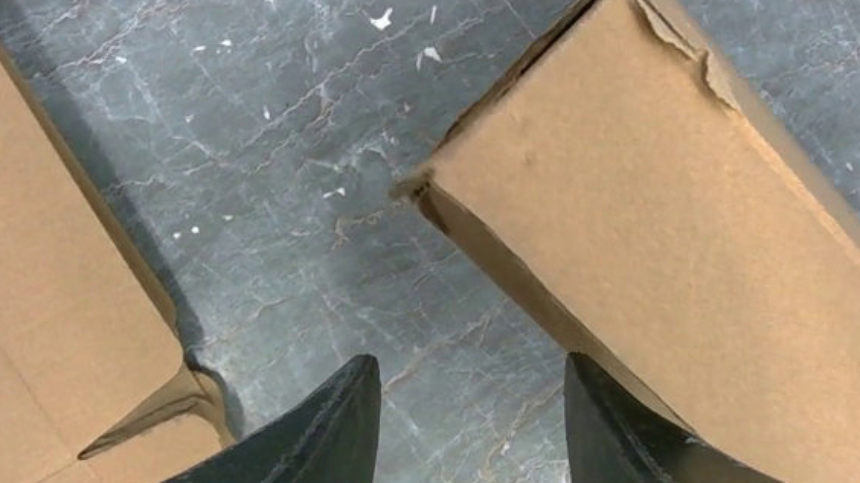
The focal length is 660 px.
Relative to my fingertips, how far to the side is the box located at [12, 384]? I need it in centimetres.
Probably 16.8 centimetres left.
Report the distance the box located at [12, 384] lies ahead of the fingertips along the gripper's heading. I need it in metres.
The box located at [12, 384]: 0.045 metres.
